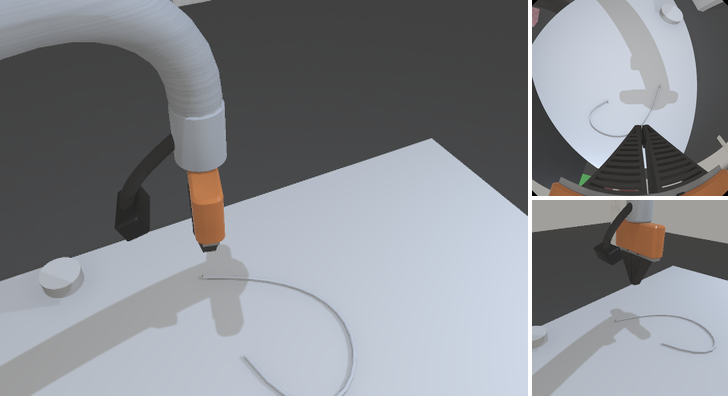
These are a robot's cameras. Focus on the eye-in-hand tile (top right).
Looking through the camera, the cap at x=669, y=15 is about ten centimetres away.
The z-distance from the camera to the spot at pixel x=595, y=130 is twenty-six centimetres.
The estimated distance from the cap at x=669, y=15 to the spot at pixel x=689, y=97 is twenty-two centimetres.
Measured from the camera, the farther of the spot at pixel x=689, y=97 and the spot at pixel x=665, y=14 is the spot at pixel x=689, y=97.
